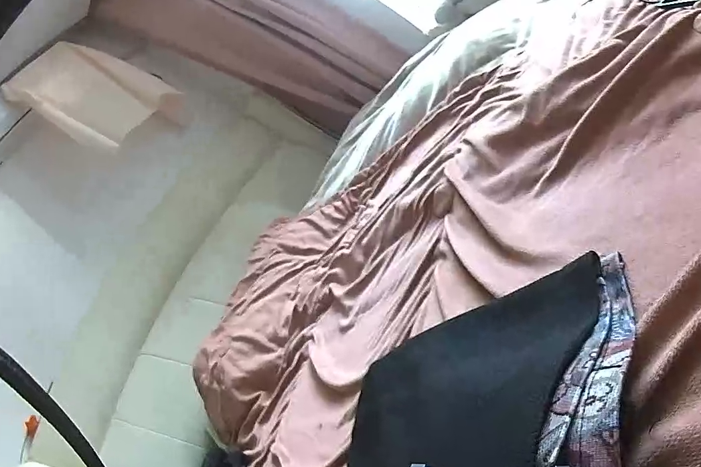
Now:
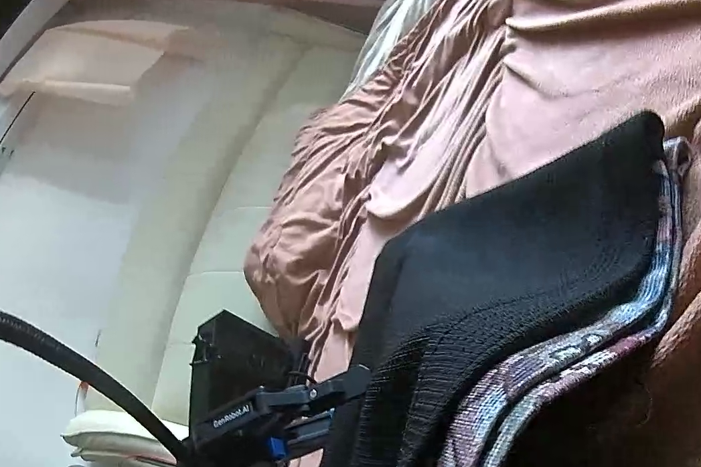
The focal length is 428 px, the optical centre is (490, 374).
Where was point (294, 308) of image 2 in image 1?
[236, 420]
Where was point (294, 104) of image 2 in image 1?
[260, 200]
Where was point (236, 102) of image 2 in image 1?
[207, 184]
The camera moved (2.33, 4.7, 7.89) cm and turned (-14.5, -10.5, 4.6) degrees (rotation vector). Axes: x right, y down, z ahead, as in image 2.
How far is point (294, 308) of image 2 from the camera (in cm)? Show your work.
Match in image 1: (236, 420)
Lens distortion: too large to triangulate
Depth by eye ≈ 74.0 cm
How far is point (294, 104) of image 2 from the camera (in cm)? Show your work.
Match in image 1: (260, 200)
Lens distortion: too large to triangulate
Depth by eye ≈ 113.3 cm
